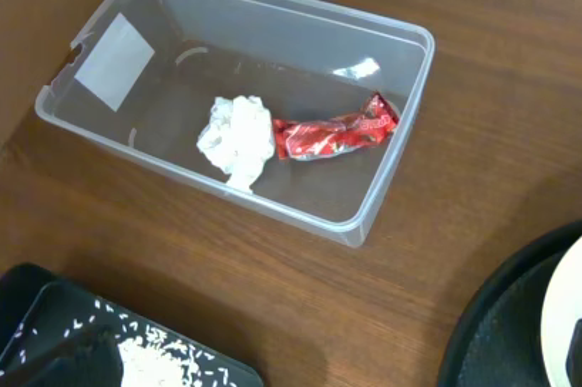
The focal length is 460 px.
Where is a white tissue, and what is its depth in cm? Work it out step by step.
Pixel: (235, 144)
Endpoints: (224, 173), (256, 97)
Size in pixels = sqrt((256 - 224)^2 + (173 - 97)^2) = 82 px
Real size: about 8.0 cm
Distance = focal length * real size / size in pixels = 460 * 8.0 / 82 = 44.9 cm
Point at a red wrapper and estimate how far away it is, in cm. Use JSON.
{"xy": [326, 138], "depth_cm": 43.0}
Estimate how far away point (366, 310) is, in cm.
39.4
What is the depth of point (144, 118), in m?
0.500
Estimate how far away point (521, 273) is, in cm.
38.5
